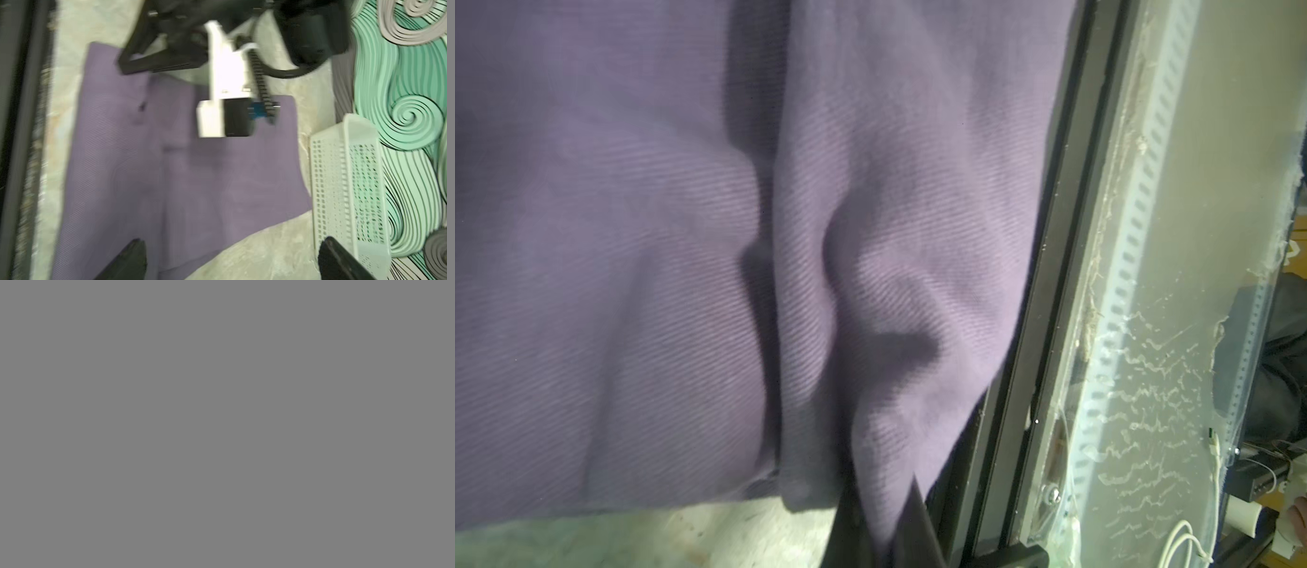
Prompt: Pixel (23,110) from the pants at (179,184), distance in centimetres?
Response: 17.9

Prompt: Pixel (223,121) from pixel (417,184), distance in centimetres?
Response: 62.6

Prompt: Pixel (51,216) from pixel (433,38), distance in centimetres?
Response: 83.7

